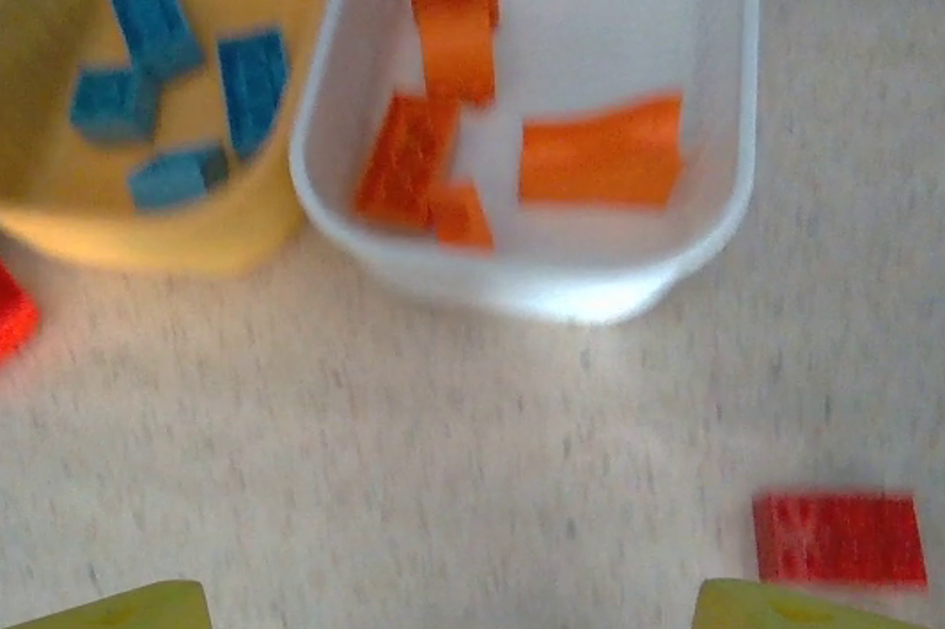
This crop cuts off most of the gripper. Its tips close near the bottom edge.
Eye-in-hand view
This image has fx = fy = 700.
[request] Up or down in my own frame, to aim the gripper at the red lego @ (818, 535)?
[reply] The gripper should go down.
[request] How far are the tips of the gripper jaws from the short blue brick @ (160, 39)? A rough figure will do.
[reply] About 33cm.
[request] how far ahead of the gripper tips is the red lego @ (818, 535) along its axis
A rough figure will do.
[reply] Still 11cm.
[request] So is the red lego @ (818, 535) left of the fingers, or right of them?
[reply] The answer is right.
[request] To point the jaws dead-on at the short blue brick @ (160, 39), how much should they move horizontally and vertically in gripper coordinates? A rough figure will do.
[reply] It's 14cm to the left and 6cm up.
